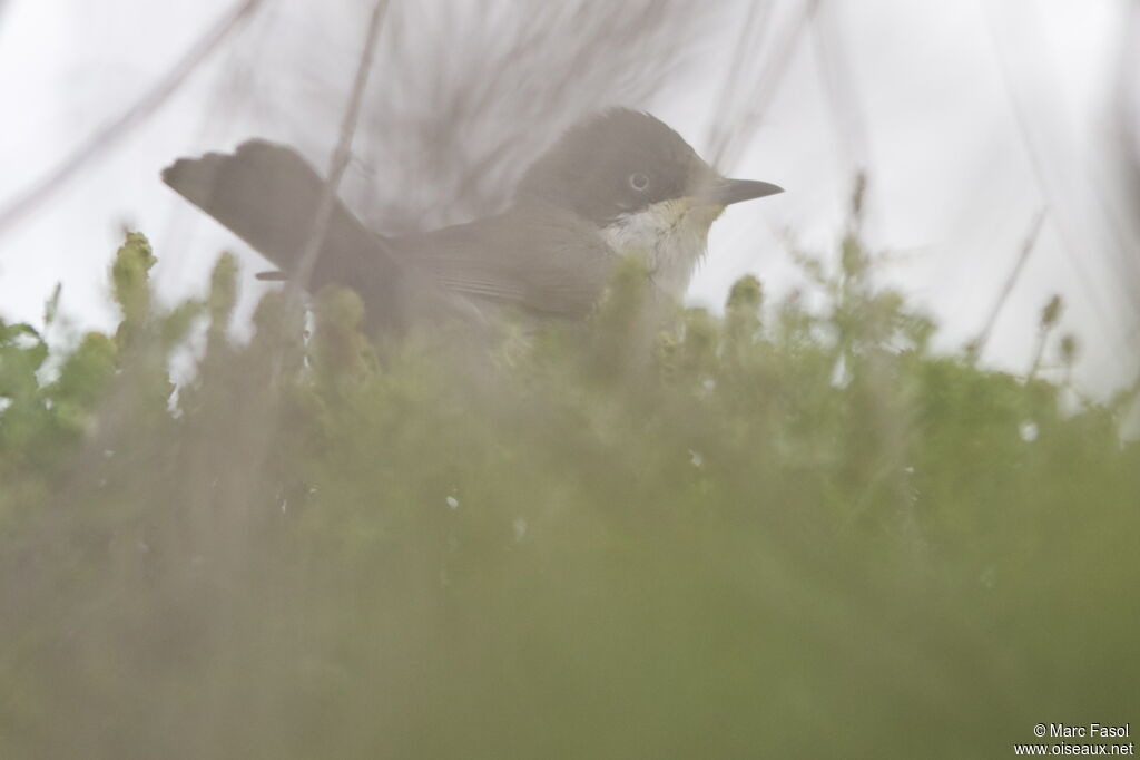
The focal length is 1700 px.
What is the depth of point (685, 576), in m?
0.150
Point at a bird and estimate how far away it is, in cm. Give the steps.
Position in the image: (504, 249)
Edges: (180, 194), (782, 190)
Size in the image = sqrt((782 - 180)^2 + (194 - 190)^2) = 602 px
True size: about 10.3 cm
Distance from the camera = focal length * true size / size in the image = 1700 * 10.3 / 602 = 29.1 cm
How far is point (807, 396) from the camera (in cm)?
19.4
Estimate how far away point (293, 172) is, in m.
0.218
